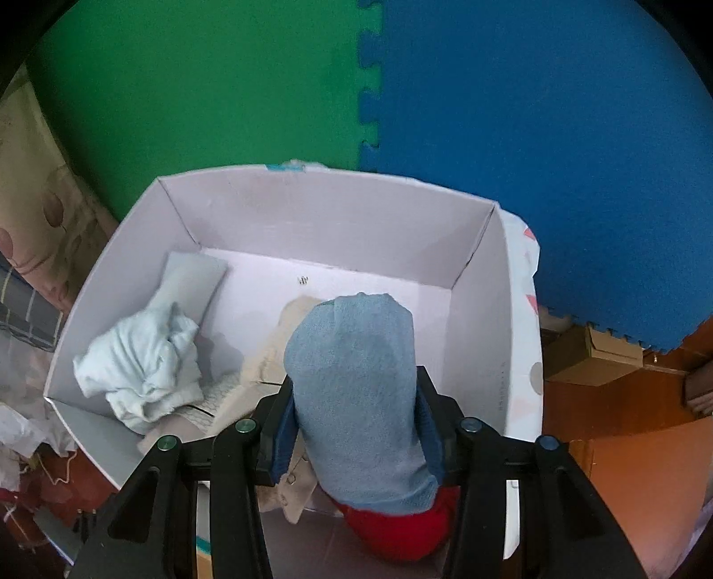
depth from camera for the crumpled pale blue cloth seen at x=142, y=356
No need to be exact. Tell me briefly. Somewhere near 5 inches.
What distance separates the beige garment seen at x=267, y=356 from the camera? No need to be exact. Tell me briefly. Estimated at 6 inches.
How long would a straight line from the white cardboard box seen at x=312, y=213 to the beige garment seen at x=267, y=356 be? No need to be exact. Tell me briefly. 5 inches or so.
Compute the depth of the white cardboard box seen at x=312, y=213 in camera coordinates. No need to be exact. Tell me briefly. Approximately 8 inches.
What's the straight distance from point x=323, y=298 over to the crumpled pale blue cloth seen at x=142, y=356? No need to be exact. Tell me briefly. About 6 inches, straight-line.
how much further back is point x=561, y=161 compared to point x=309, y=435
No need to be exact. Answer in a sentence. Point x=561, y=161 is farther by 5 inches.
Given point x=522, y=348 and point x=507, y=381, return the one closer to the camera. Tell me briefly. Point x=507, y=381.
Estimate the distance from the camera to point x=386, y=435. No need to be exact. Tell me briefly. Around 4 inches.
